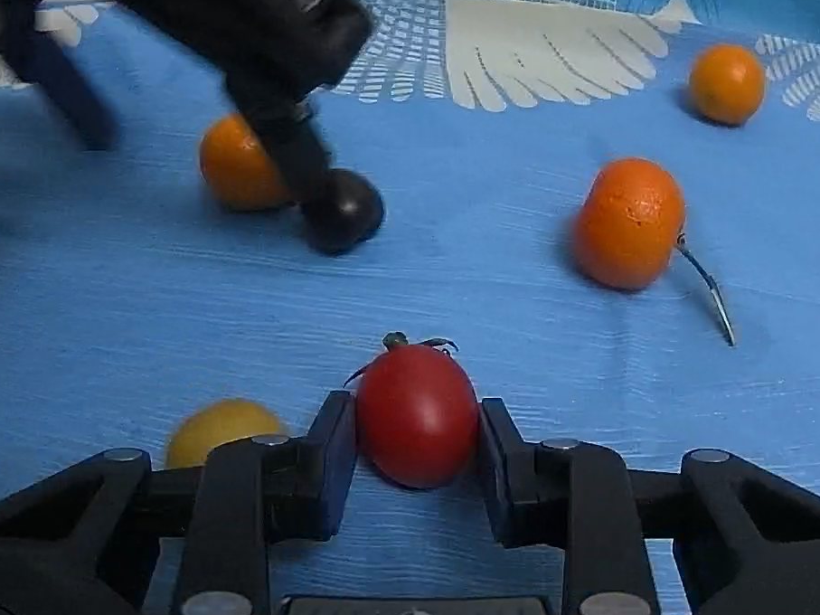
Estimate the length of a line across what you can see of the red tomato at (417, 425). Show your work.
Actual size ~ 3.0 cm
Opposite edges: (411, 341), (423, 489)
Size in the image = sqrt((423 - 411)**2 + (489 - 341)**2) = 148 px
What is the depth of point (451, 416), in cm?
12.4
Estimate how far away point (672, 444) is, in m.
0.154
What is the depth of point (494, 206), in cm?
22.9
